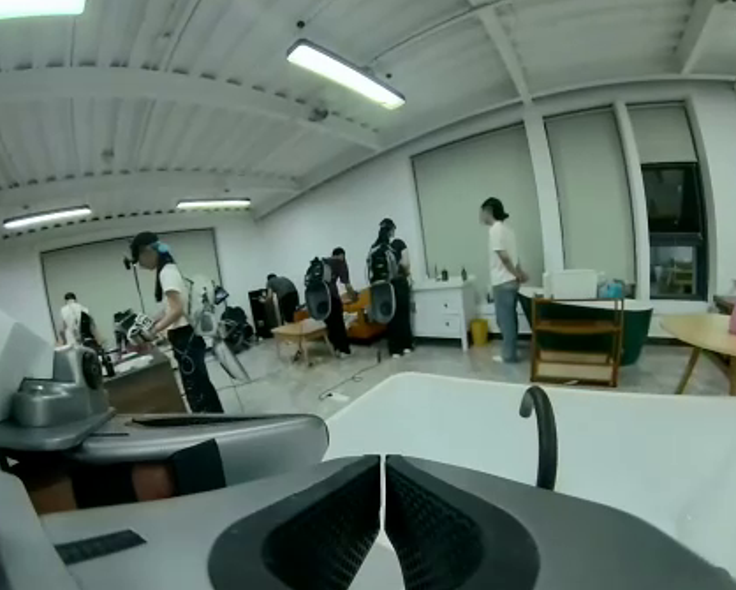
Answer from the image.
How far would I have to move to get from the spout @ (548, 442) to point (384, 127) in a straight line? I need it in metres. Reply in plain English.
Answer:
It comes to 3.6 m.
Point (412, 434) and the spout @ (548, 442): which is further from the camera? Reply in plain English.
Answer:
Point (412, 434) is the farther one.
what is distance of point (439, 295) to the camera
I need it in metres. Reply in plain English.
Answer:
Roughly 2.8 m.
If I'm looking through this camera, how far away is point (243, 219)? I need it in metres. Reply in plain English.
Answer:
Depth: 4.9 m.
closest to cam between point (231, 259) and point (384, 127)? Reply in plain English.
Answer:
Pretty sure it's point (384, 127).
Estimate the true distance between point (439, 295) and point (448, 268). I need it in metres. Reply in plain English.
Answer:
About 0.6 m.
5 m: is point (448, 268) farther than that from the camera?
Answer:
Nope
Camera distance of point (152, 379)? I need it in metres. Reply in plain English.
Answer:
The camera is 1.3 m from point (152, 379).
